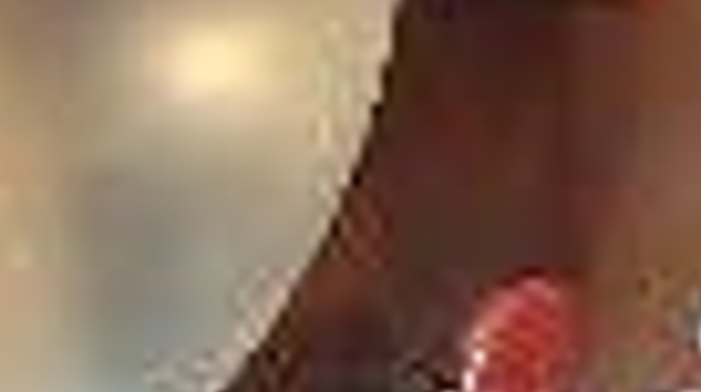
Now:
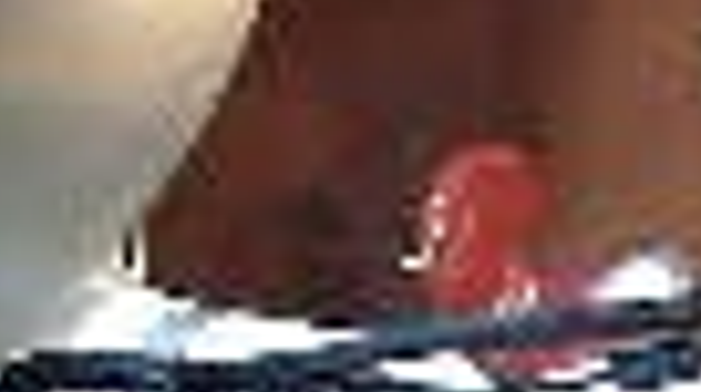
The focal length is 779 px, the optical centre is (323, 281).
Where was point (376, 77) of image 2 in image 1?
[426, 205]
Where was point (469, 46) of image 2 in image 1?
[518, 177]
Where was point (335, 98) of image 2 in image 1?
[385, 224]
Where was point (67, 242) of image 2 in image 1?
out of view
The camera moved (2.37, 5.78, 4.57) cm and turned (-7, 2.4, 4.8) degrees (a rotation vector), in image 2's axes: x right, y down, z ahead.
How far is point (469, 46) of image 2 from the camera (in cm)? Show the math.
In image 1: (518, 177)
Lens distortion: too large to triangulate
Depth by eye ≈ 222.8 cm
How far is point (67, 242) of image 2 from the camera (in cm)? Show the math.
In image 1: out of view, so can't triangulate
Depth by eye ≈ 43.7 cm
